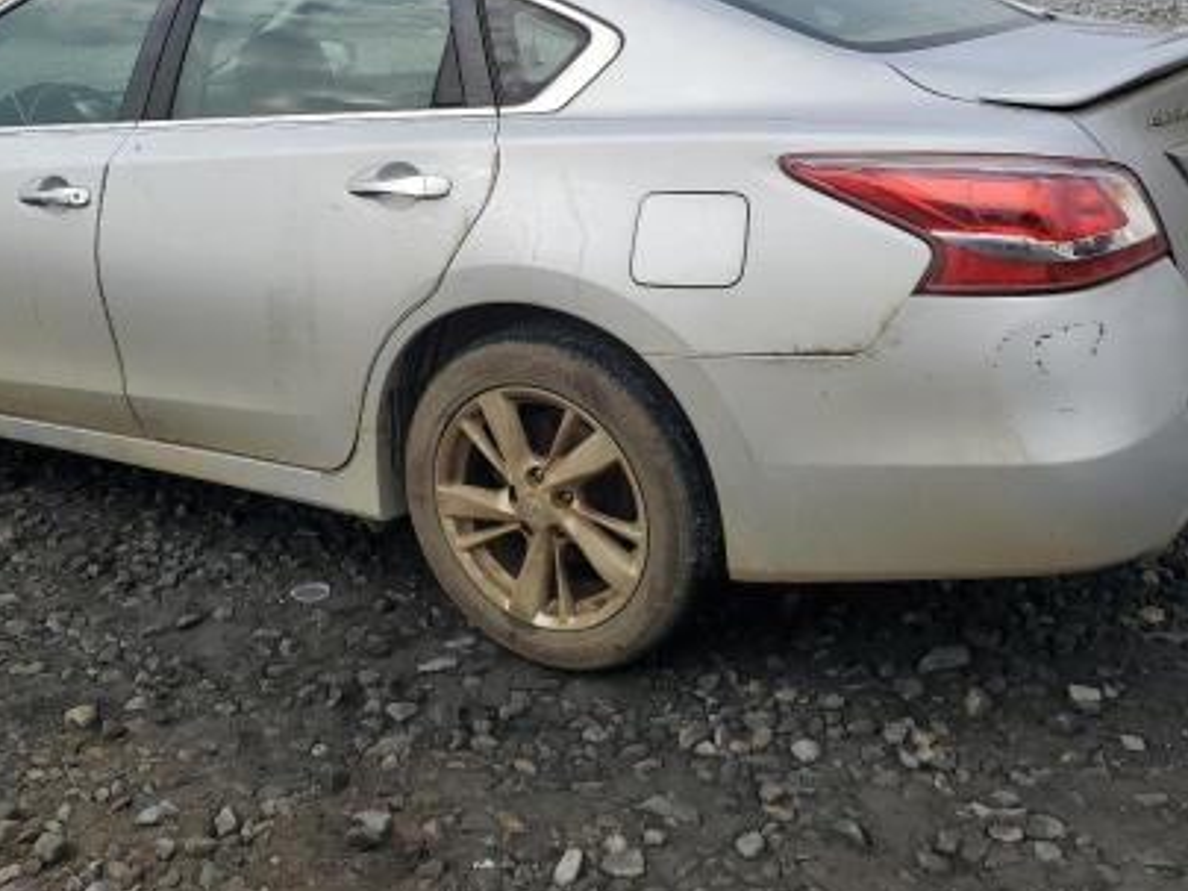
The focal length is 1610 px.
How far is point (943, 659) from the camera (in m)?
3.285
